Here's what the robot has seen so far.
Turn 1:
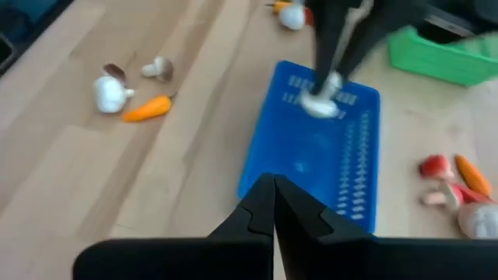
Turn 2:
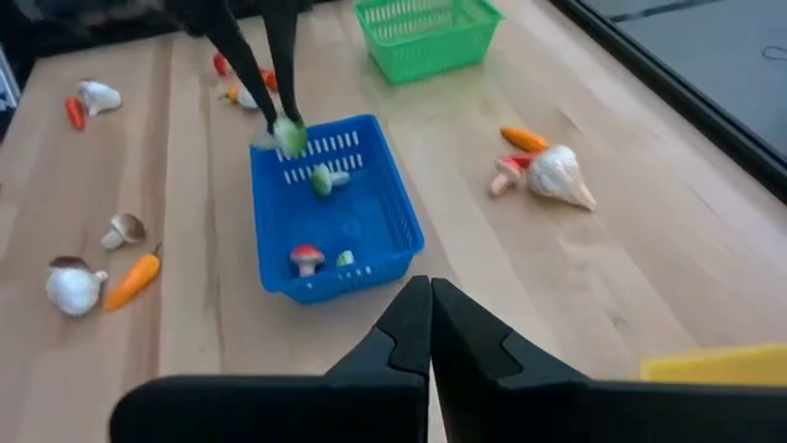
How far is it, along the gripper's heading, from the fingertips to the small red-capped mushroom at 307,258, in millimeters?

185 mm

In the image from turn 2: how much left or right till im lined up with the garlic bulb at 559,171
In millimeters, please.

right by 127 mm

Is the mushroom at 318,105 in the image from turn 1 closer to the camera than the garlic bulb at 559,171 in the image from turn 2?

yes

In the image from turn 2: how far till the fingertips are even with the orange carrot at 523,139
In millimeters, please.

308 mm

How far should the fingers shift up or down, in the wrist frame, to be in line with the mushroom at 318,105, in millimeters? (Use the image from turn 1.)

up by 15 mm

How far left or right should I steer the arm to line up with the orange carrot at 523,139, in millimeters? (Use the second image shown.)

right by 116 mm

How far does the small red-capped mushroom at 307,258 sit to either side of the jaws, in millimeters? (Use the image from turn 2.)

left by 78 mm

